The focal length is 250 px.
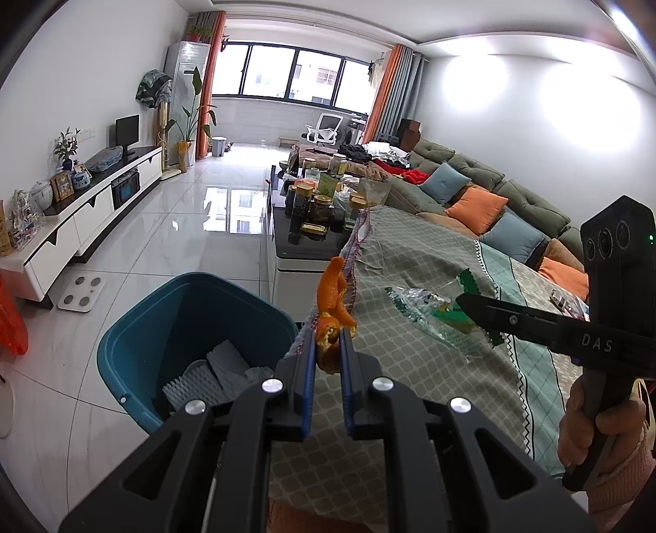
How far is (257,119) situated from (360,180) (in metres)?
3.728

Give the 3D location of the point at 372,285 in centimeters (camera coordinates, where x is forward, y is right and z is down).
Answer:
(24.4, 4.2, 1.2)

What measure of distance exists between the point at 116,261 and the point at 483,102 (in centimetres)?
345.5

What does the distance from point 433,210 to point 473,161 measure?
0.816 meters

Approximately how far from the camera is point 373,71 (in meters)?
3.418

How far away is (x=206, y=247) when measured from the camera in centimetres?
141.5

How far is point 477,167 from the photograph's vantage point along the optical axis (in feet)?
6.148

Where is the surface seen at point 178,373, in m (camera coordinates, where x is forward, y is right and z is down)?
(0.271, -0.199, 0.133)

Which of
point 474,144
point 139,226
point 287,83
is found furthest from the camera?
point 287,83

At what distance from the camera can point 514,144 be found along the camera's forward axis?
62.87 inches

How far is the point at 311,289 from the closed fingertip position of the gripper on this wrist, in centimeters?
76.7

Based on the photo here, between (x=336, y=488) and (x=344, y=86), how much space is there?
5.073 metres

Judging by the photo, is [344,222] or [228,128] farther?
[228,128]

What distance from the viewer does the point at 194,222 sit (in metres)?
1.600

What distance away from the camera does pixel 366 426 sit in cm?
6.5

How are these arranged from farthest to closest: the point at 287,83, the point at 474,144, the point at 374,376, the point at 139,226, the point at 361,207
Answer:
the point at 287,83, the point at 474,144, the point at 139,226, the point at 361,207, the point at 374,376

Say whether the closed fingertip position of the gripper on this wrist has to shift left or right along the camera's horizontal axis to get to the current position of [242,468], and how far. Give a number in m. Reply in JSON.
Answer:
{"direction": "left", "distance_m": 0.020}

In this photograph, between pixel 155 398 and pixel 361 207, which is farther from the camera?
pixel 361 207

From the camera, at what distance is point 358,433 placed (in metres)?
0.066

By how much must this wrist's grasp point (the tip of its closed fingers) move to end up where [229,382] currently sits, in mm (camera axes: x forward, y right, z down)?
(117, -111, 88)

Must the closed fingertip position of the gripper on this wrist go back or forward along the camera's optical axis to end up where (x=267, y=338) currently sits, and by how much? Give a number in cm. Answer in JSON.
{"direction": "forward", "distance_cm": 15.5}

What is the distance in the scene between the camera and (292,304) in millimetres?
933

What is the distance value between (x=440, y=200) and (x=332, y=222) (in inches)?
54.22

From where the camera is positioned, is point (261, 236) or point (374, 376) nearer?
point (374, 376)

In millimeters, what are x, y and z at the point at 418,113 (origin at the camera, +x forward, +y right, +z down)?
(2970, 1289, -2312)

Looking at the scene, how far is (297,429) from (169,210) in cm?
210.5

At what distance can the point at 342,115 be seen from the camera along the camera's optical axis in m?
3.970
